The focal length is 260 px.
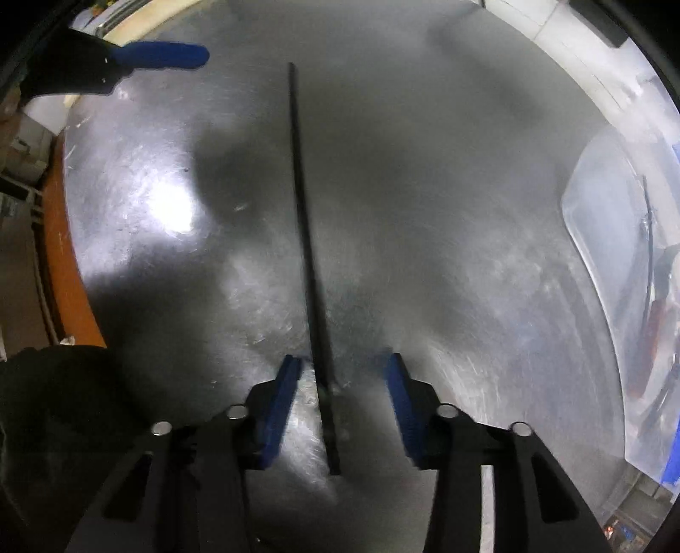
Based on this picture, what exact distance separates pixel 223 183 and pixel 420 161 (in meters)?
0.111

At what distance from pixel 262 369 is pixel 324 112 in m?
0.150

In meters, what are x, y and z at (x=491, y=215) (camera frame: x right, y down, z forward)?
(0.089, -0.047, 0.128)

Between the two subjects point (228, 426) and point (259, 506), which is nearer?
point (228, 426)

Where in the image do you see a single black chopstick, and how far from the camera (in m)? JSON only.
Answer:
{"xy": [307, 238], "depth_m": 0.123}

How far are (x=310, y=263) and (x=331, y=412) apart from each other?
0.072 meters

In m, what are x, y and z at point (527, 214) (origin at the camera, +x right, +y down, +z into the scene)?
(0.121, -0.052, 0.129)

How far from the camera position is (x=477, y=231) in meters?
0.127

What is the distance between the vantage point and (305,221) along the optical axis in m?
0.124

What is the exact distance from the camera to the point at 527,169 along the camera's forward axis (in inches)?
5.24

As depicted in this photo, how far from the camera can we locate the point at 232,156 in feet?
0.410

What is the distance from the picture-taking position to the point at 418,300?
0.400 feet

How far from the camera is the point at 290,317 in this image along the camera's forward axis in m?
0.119

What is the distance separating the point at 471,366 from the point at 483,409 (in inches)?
1.10

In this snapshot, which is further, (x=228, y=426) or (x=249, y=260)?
(x=249, y=260)

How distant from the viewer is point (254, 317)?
11.8 centimetres

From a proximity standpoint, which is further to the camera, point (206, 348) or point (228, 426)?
point (206, 348)

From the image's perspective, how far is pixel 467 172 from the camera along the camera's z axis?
0.130m
